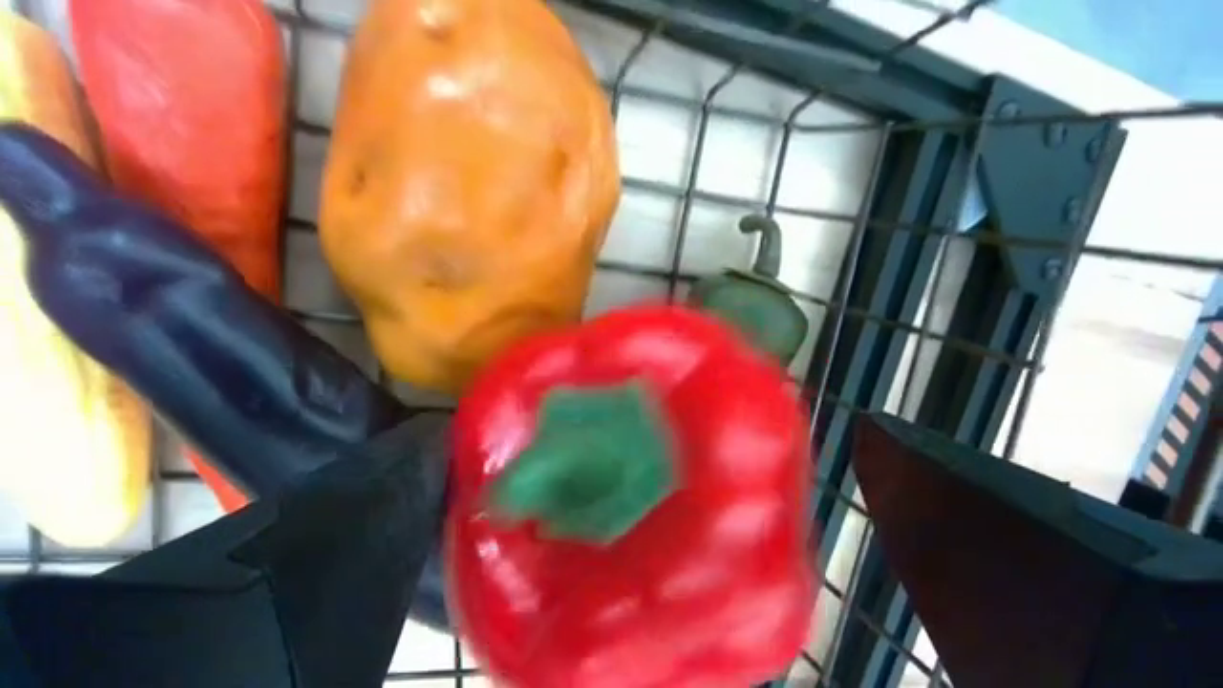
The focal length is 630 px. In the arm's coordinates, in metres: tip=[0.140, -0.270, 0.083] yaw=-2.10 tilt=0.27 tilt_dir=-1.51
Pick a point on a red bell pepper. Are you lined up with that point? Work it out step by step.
Red bell pepper: pixel (631, 522)
Going straight down, the gripper lands at: (670, 447)
Error right in the picture ≈ -0.008 m
Error up in the picture ≈ -0.012 m
Picture right, in the arm's axes = (cos(yaw), sin(yaw)) = (cos(-2.10), sin(-2.10)) = (-0.505, -0.863)
Picture up, in the arm's axes = (-sin(yaw), cos(yaw)) = (0.863, -0.505)
Move = error right * picture right + error up * picture up = -0.008 * (-0.505, -0.863) + (-0.012) * (0.863, -0.505) = (-0.006, 0.013) m
Target = tip + move = (0.140, -0.270) + (-0.006, 0.013) = (0.134, -0.257) m
Length of the move = sqrt((-0.006)^2 + 0.013^2) = 0.014 m
Lined up (within 0.02 m)? 0.014 < 0.02, so yes
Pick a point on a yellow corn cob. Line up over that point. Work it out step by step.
Yellow corn cob: pixel (73, 417)
Going straight down, the gripper lands at: (670, 447)
Error right in the picture ≈ -0.122 m
Error up in the picture ≈ -0.005 m, after correcting for the viewing angle (in raw pixels, the point is above the landing spot)
Picture right, in the arm's axes = (cos(yaw), sin(yaw)) = (cos(-2.10), sin(-2.10)) = (-0.505, -0.863)
Picture up, in the arm's axes = (-sin(yaw), cos(yaw)) = (0.863, -0.505)
Move = error right * picture right + error up * picture up = -0.122 * (-0.505, -0.863) + (-0.005) * (0.863, -0.505) = (0.057, 0.108) m
Target = tip + move = (0.140, -0.270) + (0.057, 0.108) = (0.197, -0.162) m
Length of the move = sqrt(0.057^2 + 0.108^2) = 0.122 m
Lined up before moving (within 0.02 m)? 0.122 >= 0.02, so no
